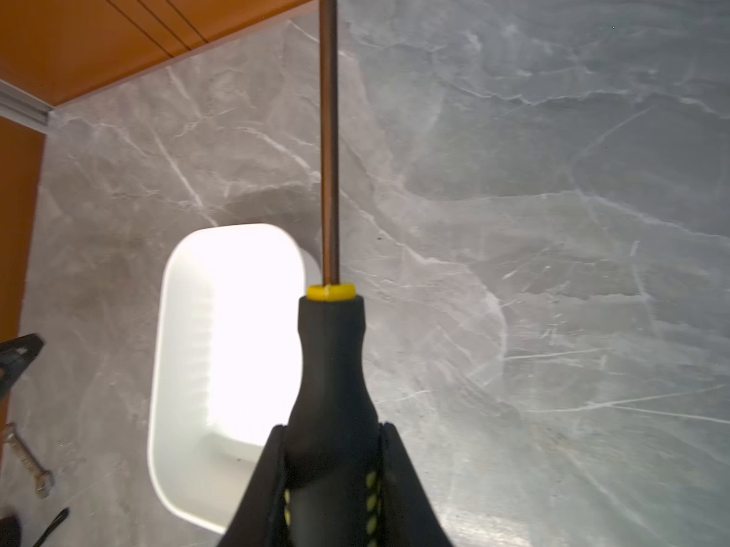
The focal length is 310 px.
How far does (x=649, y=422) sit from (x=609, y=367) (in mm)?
39

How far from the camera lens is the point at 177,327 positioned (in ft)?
1.014

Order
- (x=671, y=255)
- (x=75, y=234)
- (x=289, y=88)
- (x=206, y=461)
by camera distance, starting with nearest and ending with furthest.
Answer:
(x=671, y=255) → (x=206, y=461) → (x=289, y=88) → (x=75, y=234)

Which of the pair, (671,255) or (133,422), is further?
(133,422)

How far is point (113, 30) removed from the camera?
1.360 feet

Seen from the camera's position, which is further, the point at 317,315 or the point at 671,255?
the point at 671,255

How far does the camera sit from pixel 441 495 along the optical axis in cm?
26.7

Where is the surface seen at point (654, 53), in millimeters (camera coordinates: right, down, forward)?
(226, -163, 256)

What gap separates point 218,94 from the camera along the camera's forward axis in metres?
0.395

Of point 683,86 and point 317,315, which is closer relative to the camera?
point 317,315

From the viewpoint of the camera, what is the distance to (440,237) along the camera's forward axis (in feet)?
0.950

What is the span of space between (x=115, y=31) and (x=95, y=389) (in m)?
0.484

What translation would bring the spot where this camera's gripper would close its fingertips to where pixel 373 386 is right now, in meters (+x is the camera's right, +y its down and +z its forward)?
(0.014, 0.051, 0.198)

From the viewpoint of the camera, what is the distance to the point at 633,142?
253 millimetres

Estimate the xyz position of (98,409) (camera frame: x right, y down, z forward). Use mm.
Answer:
(-366, 175, 399)

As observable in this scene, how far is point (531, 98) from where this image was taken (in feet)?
0.914

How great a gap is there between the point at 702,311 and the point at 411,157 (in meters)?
0.242

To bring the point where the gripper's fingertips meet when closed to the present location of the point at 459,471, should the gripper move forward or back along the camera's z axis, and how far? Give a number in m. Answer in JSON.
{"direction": "forward", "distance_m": 0.170}

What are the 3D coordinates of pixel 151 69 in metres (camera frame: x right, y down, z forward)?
(-0.331, -0.295, 0.444)

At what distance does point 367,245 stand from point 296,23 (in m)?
0.282

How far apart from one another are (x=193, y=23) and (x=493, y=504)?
632 millimetres

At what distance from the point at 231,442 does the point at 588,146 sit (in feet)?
1.402

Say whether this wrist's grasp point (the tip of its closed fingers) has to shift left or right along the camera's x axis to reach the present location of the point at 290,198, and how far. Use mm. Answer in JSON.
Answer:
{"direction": "left", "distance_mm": 78}

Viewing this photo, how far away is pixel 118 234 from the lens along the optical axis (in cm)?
42.6

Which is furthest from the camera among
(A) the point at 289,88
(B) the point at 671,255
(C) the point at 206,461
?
(A) the point at 289,88

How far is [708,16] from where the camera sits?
0.248 metres

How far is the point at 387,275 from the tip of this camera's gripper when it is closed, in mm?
212
